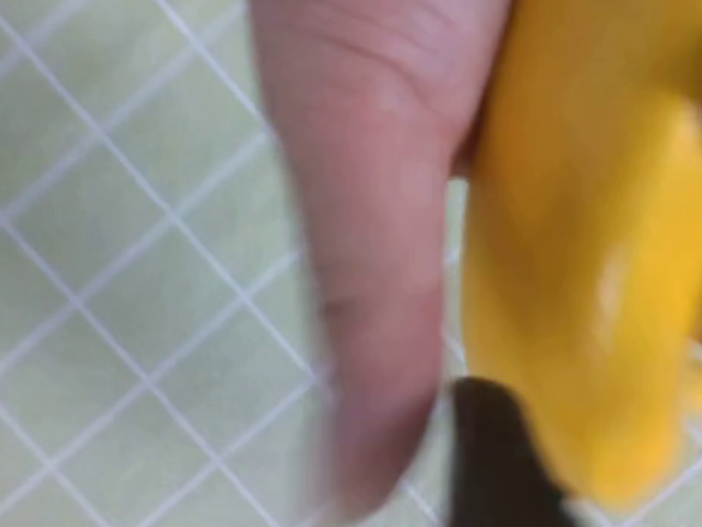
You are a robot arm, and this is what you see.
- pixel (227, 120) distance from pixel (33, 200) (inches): 3.3
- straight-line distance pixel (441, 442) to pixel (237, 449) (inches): 3.2
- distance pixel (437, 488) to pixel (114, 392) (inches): 5.3
